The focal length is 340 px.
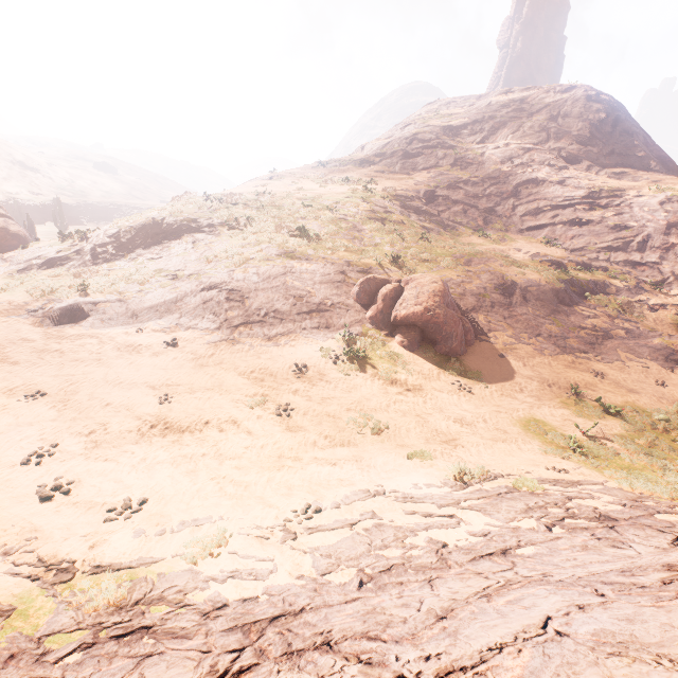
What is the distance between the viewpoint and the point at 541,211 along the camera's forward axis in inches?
1081

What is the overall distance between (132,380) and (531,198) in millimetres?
31892

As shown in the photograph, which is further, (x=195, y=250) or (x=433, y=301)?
(x=195, y=250)

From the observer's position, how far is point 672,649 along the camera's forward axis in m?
1.71

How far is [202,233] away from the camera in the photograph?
19.5 m

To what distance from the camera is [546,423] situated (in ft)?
36.6

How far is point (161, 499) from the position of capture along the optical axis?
21.7 feet

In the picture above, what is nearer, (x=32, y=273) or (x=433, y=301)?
(x=433, y=301)

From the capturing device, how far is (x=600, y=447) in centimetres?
998

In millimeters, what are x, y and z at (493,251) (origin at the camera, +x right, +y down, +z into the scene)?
(9989, -5664, 21969)

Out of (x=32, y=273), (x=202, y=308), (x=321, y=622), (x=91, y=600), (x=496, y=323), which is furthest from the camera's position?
(x=32, y=273)

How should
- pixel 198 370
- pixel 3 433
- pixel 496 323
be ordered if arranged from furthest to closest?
1. pixel 496 323
2. pixel 198 370
3. pixel 3 433

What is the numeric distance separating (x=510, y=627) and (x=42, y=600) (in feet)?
17.1

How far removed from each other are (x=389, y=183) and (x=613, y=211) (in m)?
17.6

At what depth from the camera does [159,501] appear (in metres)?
6.54

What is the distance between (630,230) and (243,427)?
2934 cm

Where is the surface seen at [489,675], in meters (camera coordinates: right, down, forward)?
(0.85, 1.90, 1.92)

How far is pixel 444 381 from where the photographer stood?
42.4ft

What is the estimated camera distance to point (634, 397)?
13430 mm

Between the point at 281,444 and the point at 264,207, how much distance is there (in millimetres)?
18435

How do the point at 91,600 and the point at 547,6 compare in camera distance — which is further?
the point at 547,6

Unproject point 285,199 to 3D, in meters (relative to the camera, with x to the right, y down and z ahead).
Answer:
(-3.80, -9.90, 24.09)

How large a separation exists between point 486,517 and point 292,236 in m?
17.4
